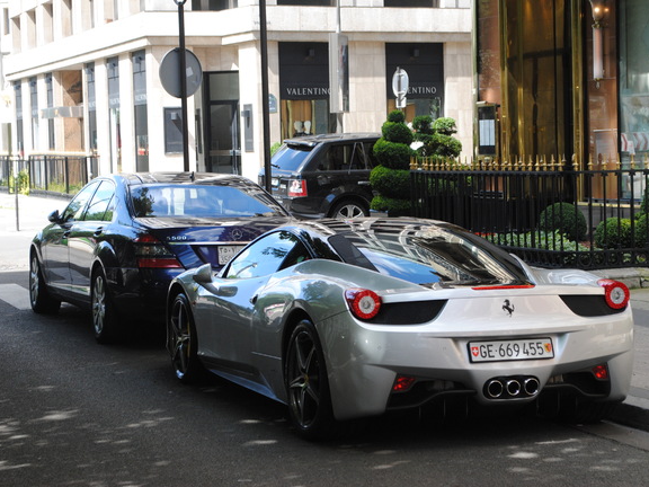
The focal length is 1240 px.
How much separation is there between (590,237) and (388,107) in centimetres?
2979

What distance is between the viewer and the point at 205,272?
29.5 feet

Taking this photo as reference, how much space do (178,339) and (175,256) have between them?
146 cm

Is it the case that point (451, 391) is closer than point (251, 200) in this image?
Yes

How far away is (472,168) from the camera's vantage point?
16.5 m

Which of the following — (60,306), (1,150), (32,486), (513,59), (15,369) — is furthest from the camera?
(1,150)

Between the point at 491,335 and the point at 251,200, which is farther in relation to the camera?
the point at 251,200

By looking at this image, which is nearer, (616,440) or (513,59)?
(616,440)

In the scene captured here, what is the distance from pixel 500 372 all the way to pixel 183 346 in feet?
10.9

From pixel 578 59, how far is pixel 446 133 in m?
3.48

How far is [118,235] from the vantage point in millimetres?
11236

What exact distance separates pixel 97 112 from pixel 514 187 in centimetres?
3737

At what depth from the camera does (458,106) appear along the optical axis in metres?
44.9

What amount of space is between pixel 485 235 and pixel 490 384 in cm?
928

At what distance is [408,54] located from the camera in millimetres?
44100

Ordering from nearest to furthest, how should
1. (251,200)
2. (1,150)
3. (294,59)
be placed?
(251,200)
(294,59)
(1,150)

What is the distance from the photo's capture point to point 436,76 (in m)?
44.8

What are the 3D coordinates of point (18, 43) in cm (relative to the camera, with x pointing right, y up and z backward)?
(-1590, 1039, -6477)

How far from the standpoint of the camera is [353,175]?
75.3 ft

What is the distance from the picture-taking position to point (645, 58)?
61.6 feet

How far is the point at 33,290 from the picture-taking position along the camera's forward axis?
45.9ft

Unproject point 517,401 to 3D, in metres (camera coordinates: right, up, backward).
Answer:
(1.06, -0.87, -6.80)

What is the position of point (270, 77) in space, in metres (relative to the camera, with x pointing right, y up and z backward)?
(-1.81, 5.63, -42.14)
